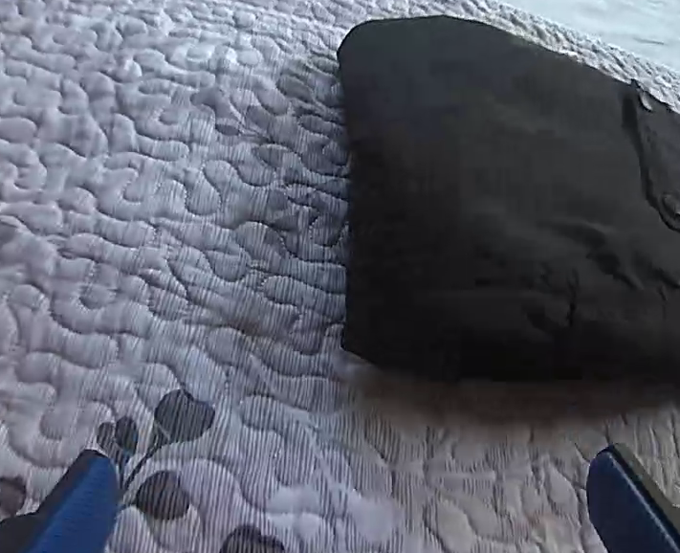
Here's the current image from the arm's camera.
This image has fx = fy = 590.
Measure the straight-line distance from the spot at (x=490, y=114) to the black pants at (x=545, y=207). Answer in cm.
about 6.8 centimeters

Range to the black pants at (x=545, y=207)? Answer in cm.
about 27.5 centimeters

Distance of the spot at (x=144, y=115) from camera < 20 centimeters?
no

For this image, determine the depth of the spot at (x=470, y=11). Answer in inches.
about 20.6 inches

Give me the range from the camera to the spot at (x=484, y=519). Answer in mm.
about 250 millimeters

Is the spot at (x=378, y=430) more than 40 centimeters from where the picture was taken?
no

